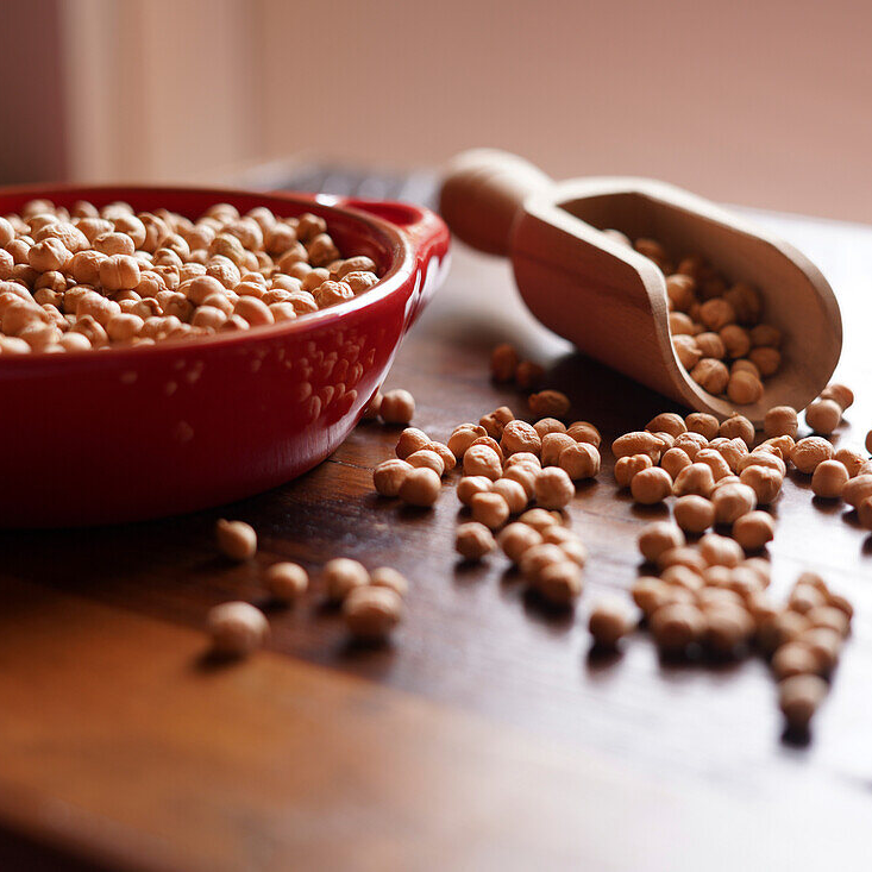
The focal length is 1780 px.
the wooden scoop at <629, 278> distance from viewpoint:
18 in.
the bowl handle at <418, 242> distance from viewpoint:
18 in.
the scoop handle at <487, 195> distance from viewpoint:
22 in.
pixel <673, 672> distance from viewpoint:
14 in.
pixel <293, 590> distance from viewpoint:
15 in.
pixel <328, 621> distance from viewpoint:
15 in.
